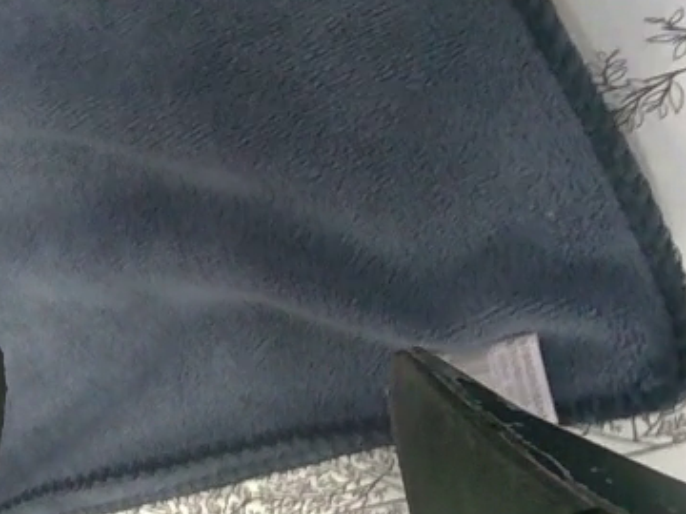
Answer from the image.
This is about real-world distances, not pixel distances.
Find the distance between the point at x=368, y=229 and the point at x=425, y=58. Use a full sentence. The point at x=425, y=58 lies at a distance from the point at x=368, y=229 of about 38 millimeters.
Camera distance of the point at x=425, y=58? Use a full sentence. The distance from the camera to the point at x=425, y=58 is 168 millimeters.
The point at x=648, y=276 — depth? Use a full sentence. In this image, the depth of the point at x=648, y=276 is roughly 171 millimeters.
